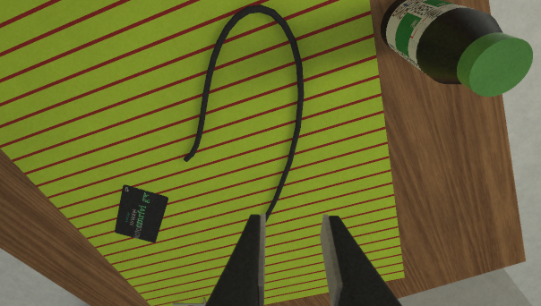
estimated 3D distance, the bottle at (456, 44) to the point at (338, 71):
121 mm
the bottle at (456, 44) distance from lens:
185 mm
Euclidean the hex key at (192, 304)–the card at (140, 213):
200 mm
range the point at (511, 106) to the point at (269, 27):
1437 mm
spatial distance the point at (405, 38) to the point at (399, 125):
117 mm
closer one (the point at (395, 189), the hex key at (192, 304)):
the point at (395, 189)
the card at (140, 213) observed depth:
380 mm
